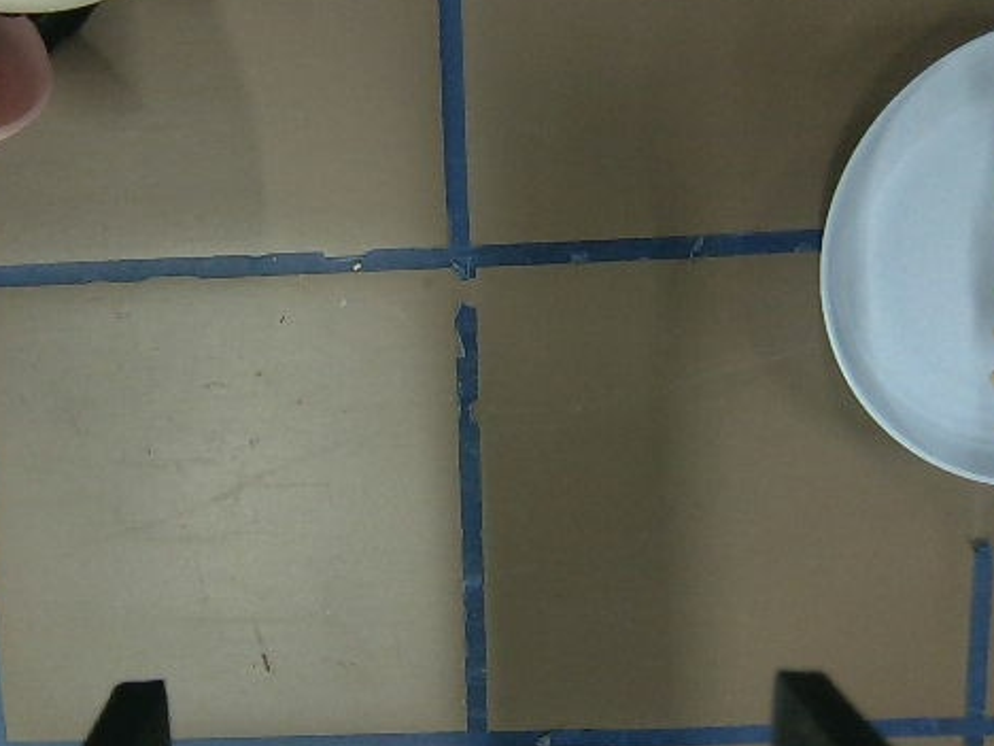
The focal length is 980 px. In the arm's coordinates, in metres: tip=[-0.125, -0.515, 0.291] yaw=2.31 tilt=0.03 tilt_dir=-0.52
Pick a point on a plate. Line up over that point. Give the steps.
Plate: pixel (916, 266)
Spot straight below the gripper: (433, 390)
Gap right in the image ≈ 0.215 m
Gap up in the image ≈ 0.055 m
Image right, in the arm's axes = (cos(yaw), sin(yaw)) = (cos(2.31), sin(2.31)) = (-0.674, 0.739)
Image up, in the arm's axes = (-sin(yaw), cos(yaw)) = (-0.739, -0.674)
Move = gap right * image right + gap up * image up = 0.215 * (-0.674, 0.739) + 0.055 * (-0.739, -0.674) = (-0.186, 0.122) m
Target = tip + move = (-0.125, -0.515) + (-0.186, 0.122) = (-0.311, -0.393) m
Distance to move = sqrt((-0.186)^2 + 0.122^2) = 0.222 m
Lined up to begin with (within 0.02 m)? 0.222 >= 0.02, so no
